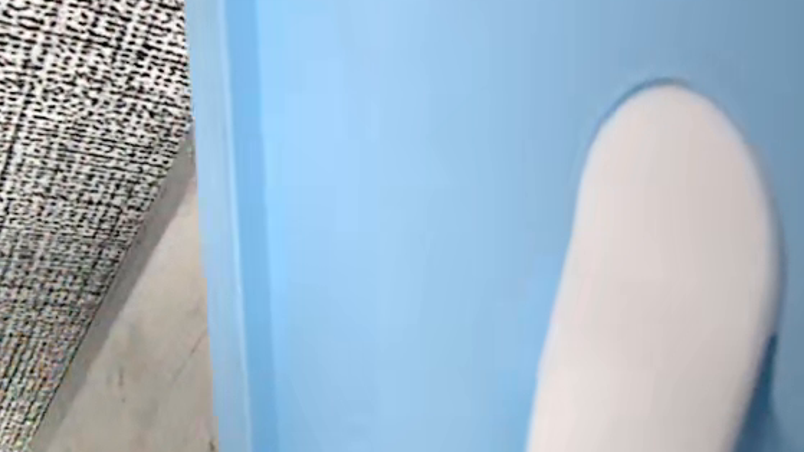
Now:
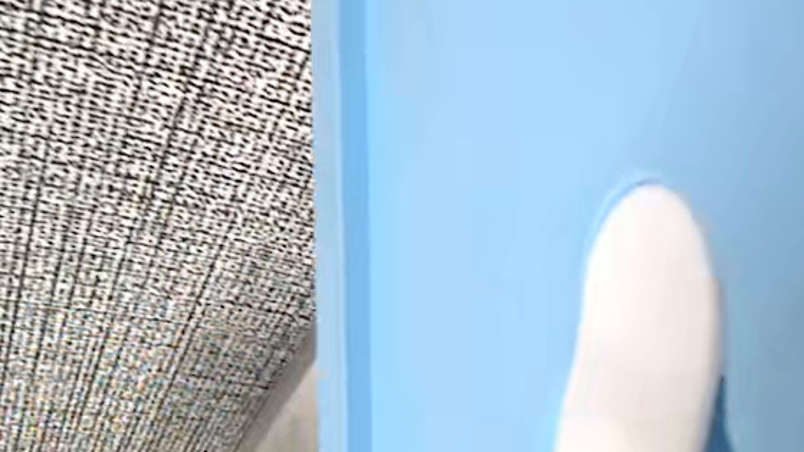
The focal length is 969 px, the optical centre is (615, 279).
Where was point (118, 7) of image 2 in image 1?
out of view
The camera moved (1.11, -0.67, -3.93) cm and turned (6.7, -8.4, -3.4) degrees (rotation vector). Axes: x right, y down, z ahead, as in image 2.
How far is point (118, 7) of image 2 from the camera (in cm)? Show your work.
Match in image 1: out of view, so can't triangulate
Depth ≈ 28.9 cm
